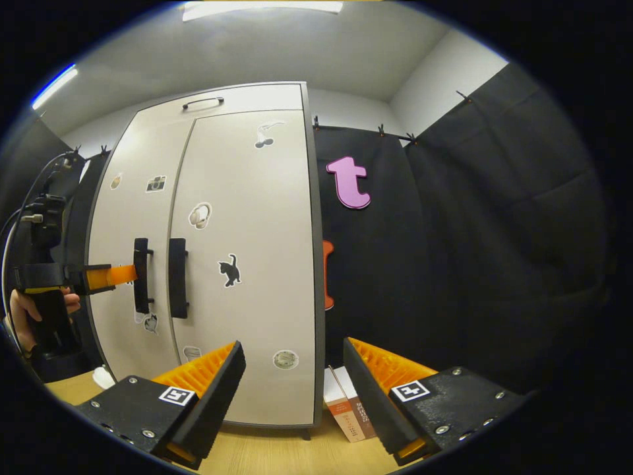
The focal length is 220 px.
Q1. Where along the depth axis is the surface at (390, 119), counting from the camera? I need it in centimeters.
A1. 147 cm

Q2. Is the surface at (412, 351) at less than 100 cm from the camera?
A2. yes

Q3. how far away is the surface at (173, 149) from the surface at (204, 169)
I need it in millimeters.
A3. 116 mm

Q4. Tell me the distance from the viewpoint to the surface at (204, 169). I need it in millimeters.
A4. 323 mm

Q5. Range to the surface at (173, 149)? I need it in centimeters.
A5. 33 cm

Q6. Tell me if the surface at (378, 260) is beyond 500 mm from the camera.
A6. yes

